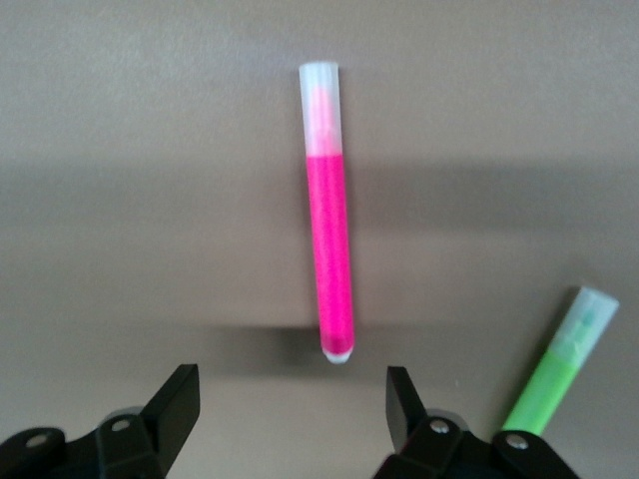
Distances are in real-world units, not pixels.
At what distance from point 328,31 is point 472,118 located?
0.069 metres

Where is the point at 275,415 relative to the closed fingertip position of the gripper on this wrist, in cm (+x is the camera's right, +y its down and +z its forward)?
(-1.5, 3.5, 4.5)

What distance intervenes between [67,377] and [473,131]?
9.42 inches

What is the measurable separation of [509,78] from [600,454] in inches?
7.96

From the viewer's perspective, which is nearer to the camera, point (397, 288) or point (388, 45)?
point (388, 45)

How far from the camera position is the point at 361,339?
19.4cm

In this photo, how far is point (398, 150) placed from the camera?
166mm

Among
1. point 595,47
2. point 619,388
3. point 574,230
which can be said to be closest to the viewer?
point 595,47

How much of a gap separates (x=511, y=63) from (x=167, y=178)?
154mm

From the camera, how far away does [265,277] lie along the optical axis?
0.610 ft

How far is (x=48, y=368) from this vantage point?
0.675 feet

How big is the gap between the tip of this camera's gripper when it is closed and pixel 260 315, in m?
0.041

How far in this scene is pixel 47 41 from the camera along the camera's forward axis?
0.159 meters

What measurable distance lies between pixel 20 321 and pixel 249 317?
4.73 inches

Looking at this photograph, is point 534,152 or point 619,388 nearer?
point 534,152

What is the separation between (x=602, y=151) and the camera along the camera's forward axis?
0.534ft

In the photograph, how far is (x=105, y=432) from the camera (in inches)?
4.19

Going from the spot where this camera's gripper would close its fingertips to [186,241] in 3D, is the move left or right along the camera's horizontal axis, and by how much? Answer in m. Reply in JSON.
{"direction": "left", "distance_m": 0.053}

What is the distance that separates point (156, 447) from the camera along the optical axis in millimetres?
116

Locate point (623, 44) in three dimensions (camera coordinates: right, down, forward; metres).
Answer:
(0.119, -0.077, 0.151)

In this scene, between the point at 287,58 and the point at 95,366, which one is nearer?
the point at 287,58

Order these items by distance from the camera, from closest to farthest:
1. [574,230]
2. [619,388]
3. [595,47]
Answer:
[595,47] → [574,230] → [619,388]

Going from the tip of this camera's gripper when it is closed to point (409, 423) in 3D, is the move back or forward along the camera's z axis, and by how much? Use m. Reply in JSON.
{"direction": "back", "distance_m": 0.048}

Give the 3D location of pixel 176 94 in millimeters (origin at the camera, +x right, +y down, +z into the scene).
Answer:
(-62, -62, 163)

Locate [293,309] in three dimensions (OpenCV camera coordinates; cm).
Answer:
(-1.4, 3.4, 19.0)

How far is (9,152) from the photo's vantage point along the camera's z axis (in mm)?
173

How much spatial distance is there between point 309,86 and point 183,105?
2.20 inches
